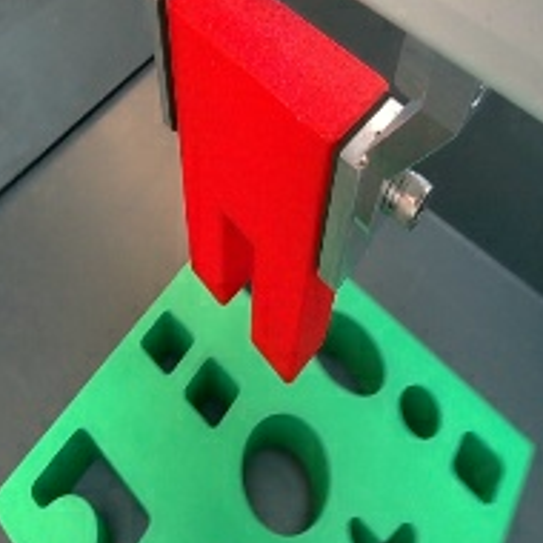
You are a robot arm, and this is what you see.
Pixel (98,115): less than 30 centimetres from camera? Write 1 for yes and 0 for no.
0
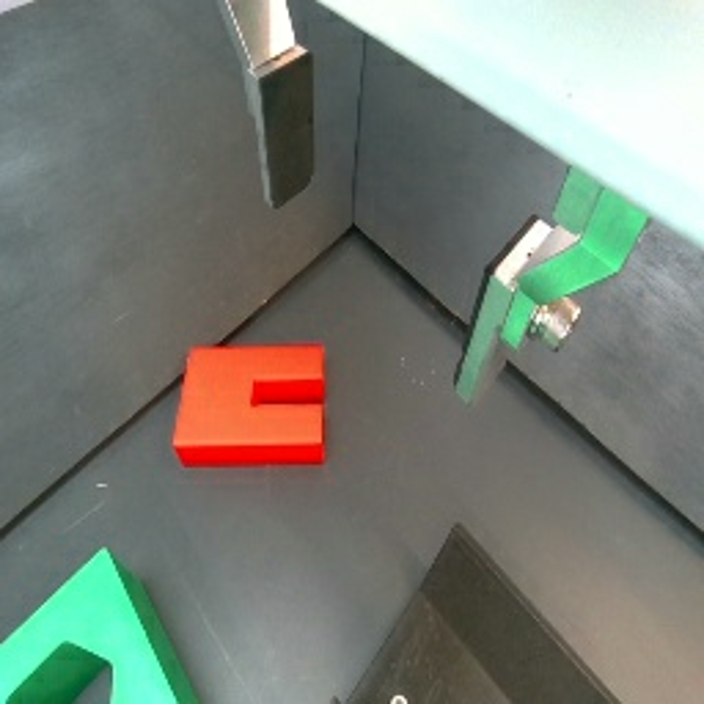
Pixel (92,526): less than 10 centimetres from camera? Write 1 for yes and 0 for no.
0
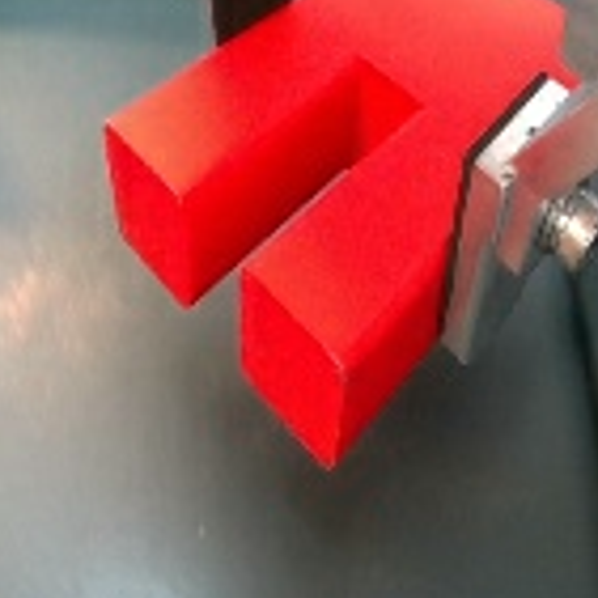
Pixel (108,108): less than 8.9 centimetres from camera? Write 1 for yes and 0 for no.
0
